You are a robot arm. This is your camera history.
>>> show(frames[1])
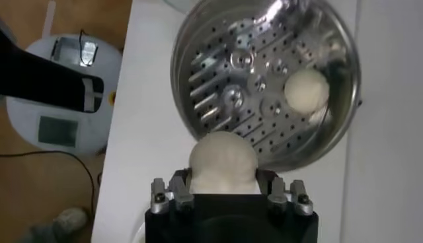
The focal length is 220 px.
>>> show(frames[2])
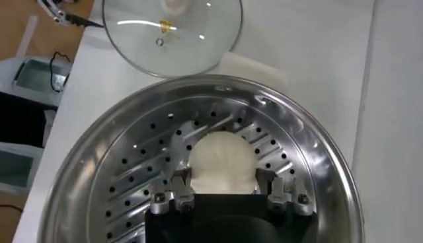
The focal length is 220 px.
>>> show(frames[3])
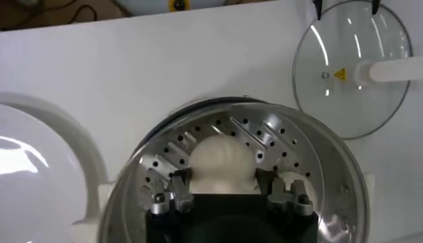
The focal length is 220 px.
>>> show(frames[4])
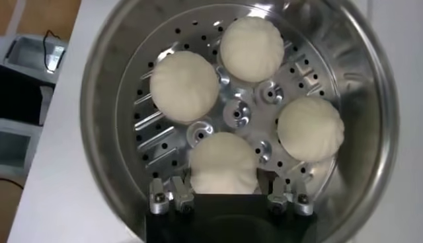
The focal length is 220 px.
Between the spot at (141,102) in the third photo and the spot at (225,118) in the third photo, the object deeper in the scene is the spot at (141,102) in the third photo.
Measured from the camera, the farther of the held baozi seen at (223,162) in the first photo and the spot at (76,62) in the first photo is the spot at (76,62) in the first photo.
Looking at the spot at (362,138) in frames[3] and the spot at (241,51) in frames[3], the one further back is the spot at (362,138) in frames[3].
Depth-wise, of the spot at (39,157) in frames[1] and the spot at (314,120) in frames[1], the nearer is the spot at (314,120) in frames[1].
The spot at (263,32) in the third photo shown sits 43.0 cm from the camera.
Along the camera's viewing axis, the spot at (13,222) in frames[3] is 39.2 cm out.
